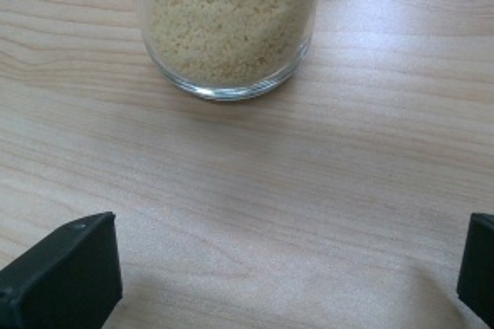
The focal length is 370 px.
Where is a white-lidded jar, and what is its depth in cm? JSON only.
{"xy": [227, 46], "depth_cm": 10.8}
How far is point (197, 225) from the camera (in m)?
0.11
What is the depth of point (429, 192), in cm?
11.6
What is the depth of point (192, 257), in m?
0.11
